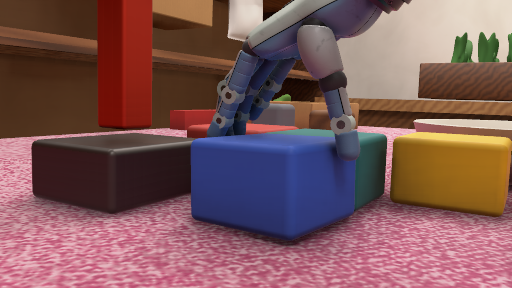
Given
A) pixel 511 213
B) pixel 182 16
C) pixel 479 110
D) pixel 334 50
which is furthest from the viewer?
pixel 479 110

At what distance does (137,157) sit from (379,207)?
0.673ft

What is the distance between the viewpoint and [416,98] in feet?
13.541

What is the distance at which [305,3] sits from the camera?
0.974ft

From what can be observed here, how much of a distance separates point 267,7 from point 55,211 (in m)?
3.153

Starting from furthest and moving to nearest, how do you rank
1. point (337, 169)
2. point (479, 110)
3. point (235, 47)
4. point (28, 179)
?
point (235, 47) → point (479, 110) → point (28, 179) → point (337, 169)

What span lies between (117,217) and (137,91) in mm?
114

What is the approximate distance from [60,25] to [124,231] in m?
2.090

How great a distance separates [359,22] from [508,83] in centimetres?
218.1

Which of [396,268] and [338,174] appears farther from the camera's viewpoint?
[338,174]

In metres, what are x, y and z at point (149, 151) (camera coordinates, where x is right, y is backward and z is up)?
(-0.085, -0.362, -0.006)

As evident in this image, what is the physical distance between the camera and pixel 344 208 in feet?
1.075

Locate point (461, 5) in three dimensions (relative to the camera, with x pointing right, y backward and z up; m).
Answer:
(1.756, -3.882, 1.184)

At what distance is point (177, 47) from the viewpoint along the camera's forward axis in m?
2.825

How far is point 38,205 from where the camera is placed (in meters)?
0.361

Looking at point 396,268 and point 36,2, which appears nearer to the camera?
point 396,268

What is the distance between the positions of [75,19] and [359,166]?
7.054 feet

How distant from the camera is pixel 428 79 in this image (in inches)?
91.96

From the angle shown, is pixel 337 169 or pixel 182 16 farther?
pixel 182 16

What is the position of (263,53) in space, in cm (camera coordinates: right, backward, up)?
(0.5, -31.7, 6.3)

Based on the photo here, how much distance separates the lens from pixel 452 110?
2223 millimetres

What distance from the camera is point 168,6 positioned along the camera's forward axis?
1812 millimetres

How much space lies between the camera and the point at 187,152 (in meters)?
0.402
